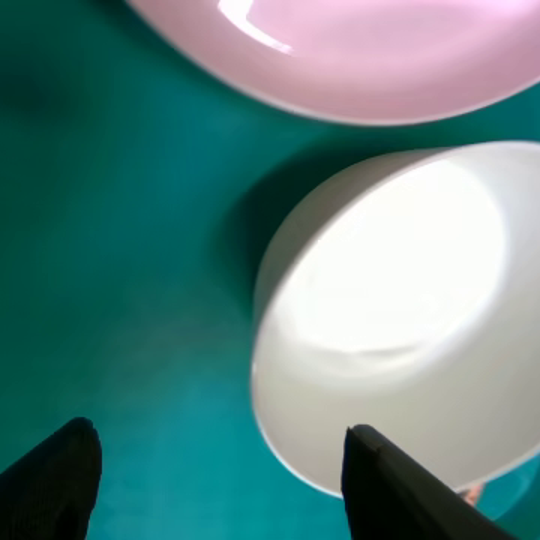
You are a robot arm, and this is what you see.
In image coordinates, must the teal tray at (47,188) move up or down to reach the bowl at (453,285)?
Down
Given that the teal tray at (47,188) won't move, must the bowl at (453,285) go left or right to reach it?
Left
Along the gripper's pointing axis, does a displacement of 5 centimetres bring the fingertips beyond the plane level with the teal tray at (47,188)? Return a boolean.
False
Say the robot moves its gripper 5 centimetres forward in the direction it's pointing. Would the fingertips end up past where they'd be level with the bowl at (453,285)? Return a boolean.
False
